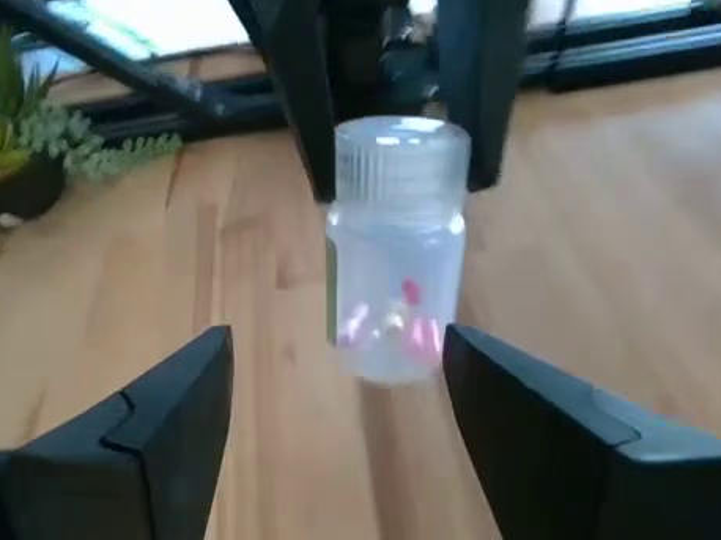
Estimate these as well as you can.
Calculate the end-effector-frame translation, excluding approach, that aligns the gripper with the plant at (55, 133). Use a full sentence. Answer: In the wrist camera view, aligning the jaws with the plant at (55, 133) takes a move of 20.1 cm to the left and 0.6 cm up.
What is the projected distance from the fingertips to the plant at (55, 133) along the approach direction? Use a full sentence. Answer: Depth-wise, along the approach, the plant at (55, 133) lies in front of the fingers by 30.9 cm.
